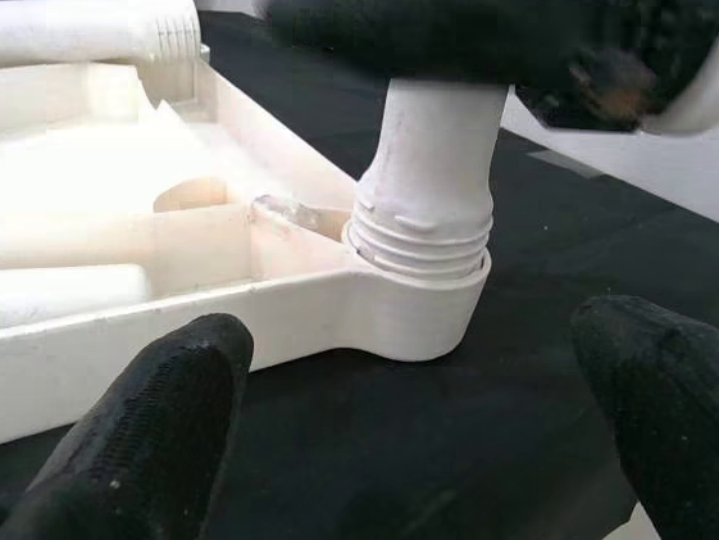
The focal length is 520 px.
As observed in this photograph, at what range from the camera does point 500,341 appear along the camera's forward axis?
0.702ft

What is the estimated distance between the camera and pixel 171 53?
1.149 ft

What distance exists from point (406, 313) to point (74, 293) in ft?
0.34

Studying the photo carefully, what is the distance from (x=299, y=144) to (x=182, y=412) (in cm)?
21.2

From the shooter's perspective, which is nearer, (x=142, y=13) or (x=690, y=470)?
(x=690, y=470)

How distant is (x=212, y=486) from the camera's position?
77 millimetres

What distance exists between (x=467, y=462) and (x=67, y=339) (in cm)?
11.9

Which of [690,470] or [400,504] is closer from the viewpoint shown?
[690,470]

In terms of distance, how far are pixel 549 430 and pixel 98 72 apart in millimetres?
337

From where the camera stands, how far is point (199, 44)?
358 mm

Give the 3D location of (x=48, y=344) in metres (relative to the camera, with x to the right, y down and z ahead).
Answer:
(-0.077, 0.018, 0.132)

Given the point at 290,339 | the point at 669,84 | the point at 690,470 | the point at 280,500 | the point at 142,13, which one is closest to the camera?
the point at 690,470

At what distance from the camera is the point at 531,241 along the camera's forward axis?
0.988 feet

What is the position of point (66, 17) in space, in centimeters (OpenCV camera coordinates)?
(-17.2, -14.8, 31.4)

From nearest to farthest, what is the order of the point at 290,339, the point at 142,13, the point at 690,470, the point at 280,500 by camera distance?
the point at 690,470, the point at 280,500, the point at 290,339, the point at 142,13

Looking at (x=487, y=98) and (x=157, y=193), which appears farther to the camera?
(x=157, y=193)

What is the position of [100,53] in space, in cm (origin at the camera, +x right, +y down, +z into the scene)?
(-16.0, -13.5, 33.1)

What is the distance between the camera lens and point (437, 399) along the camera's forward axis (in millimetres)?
182

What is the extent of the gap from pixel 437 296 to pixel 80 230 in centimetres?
11.7

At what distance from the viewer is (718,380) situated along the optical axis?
0.06 metres

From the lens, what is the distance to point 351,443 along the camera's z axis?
0.16 metres

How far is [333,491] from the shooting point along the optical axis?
0.15 m
